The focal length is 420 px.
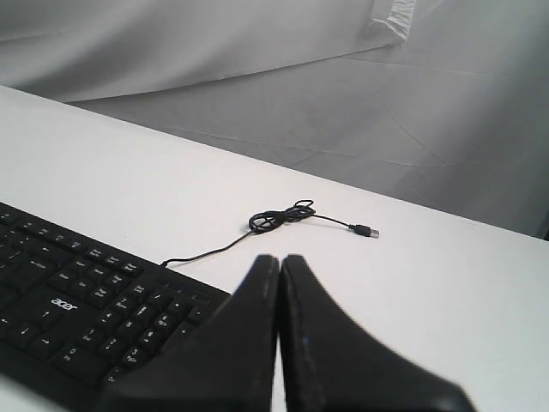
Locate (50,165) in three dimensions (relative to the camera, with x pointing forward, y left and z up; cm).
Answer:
(56.6, 29.7, 3.1)

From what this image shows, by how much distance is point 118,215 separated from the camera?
49.0 cm

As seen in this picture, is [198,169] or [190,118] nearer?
[198,169]

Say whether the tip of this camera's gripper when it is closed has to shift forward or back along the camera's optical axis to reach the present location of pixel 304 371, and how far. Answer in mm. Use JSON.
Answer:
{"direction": "back", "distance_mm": 58}

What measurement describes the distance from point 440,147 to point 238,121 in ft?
1.663

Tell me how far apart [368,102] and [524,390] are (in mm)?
752

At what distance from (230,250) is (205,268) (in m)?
0.043

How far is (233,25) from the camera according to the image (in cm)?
102.1

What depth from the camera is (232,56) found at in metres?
1.053

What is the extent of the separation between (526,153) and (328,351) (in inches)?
41.48

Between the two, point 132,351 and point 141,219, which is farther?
point 141,219

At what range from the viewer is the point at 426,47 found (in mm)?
934

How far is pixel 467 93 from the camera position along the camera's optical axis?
94.6 centimetres

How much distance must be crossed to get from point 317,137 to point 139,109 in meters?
0.510

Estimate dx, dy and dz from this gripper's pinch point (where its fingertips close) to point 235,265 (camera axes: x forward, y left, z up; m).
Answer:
(0.325, 0.042, -0.047)

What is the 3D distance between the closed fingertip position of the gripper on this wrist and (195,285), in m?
0.273

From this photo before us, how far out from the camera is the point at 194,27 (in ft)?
3.437

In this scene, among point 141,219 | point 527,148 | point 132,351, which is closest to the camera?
point 132,351

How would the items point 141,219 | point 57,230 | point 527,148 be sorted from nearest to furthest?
point 57,230, point 141,219, point 527,148

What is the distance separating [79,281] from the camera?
0.354 metres

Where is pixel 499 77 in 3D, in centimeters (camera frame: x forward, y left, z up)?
(91.7, -48.5, 23.8)

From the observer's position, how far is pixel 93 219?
0.475m

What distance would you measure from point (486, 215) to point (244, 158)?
2.184 ft

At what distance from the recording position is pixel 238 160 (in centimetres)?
68.9

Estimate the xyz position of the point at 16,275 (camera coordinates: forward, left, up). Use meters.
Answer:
(0.350, 0.211, -0.072)

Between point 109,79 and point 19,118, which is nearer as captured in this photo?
point 19,118

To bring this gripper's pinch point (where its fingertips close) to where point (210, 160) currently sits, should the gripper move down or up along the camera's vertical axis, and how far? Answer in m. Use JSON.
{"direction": "up", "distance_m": 0.077}
